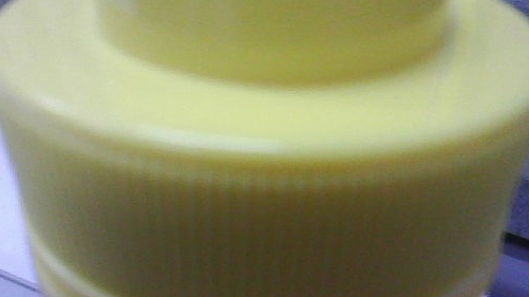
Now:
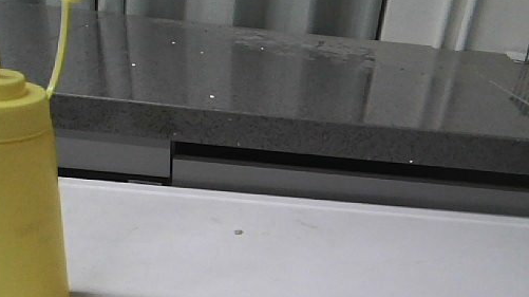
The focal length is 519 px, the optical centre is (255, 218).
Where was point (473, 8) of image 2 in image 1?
out of view
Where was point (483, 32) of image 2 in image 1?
out of view
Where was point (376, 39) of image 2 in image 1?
out of view
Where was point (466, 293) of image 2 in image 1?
out of view
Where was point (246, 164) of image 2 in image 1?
out of view
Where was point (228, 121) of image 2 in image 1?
out of view
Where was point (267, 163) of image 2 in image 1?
out of view
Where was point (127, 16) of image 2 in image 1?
out of view
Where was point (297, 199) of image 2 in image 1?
out of view
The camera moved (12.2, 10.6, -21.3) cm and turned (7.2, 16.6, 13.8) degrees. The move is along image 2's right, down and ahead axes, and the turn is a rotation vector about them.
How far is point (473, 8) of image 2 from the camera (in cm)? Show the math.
Same point in image 1: out of view, so can't triangulate
Depth by eye ≈ 106.6 cm
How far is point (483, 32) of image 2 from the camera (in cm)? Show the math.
Same point in image 1: out of view, so can't triangulate
Depth by eye ≈ 110.4 cm
